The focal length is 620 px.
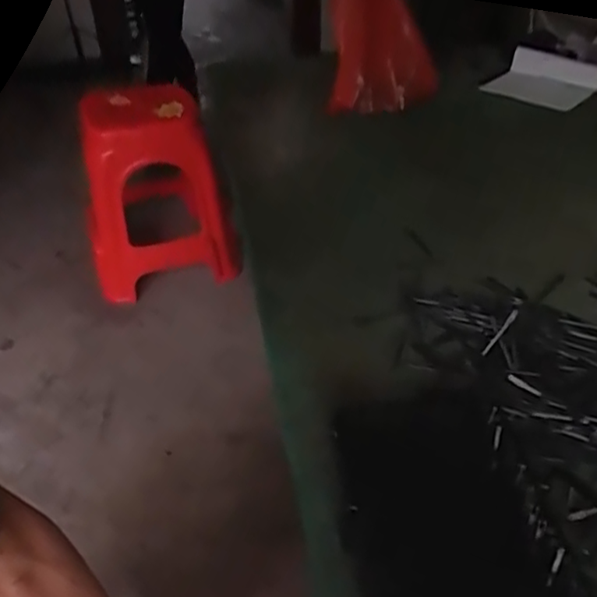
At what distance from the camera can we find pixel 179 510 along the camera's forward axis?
1.20 m

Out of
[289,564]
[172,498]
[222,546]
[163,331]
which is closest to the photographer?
[289,564]

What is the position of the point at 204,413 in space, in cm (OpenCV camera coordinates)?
(-20.7, 25.4, 137.6)

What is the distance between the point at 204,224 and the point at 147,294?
25.7 cm

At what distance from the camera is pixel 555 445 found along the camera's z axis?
1.874 ft

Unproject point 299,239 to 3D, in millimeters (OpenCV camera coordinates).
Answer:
(2, -119, 1257)

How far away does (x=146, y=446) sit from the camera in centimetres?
134.6

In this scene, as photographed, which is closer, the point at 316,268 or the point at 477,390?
the point at 477,390

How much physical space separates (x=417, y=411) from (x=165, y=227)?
49.85 inches

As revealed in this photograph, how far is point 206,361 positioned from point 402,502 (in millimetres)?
1072

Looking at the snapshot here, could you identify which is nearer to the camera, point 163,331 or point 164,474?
point 164,474

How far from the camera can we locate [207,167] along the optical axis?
1.65 m

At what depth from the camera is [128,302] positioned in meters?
1.70

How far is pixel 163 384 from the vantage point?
1.46 m

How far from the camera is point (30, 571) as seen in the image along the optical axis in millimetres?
318

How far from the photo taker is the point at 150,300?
1.63m

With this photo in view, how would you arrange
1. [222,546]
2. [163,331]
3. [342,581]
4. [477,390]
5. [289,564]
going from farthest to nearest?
[163,331], [222,546], [289,564], [477,390], [342,581]

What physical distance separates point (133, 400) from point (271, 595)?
638 millimetres

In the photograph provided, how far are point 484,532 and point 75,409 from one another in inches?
47.70

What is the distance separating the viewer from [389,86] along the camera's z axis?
4.234ft

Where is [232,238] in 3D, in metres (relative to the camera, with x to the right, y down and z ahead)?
(-0.184, -0.167, 1.743)

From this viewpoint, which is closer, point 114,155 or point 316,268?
point 316,268

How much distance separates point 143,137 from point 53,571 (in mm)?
1398
